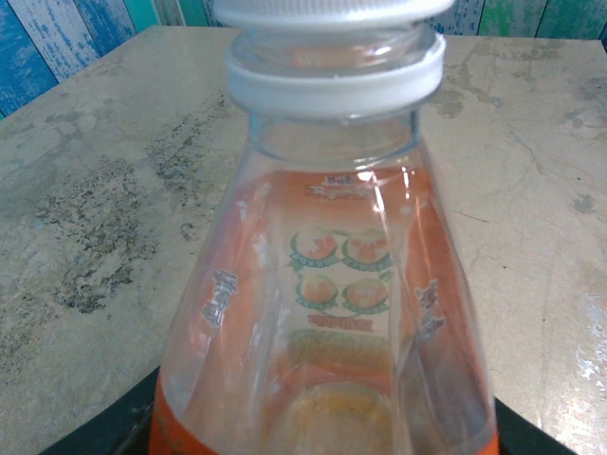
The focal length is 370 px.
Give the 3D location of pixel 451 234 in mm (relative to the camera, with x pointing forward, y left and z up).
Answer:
(273, -108, -5)

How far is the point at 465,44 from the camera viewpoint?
499 millimetres

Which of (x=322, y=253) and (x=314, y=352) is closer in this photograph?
(x=314, y=352)

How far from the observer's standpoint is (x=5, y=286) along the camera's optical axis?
27.9cm

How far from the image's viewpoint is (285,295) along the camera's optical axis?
9.43 inches

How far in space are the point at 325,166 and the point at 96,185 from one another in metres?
0.222

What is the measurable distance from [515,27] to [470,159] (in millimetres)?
358

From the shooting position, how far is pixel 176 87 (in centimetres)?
48.7

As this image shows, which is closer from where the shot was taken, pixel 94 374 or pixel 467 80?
pixel 94 374

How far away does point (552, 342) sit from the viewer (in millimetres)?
212

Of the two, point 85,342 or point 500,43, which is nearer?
point 85,342

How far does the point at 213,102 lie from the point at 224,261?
0.847 ft

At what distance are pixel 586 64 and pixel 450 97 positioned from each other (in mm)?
178

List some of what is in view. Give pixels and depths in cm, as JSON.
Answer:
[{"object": "bottle", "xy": [327, 313], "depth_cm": 22.8}]

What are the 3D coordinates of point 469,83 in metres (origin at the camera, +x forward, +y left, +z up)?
(0.424, -0.190, 0.166)

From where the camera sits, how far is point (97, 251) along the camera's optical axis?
29.5 cm

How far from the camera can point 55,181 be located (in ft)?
1.201

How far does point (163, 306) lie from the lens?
254mm
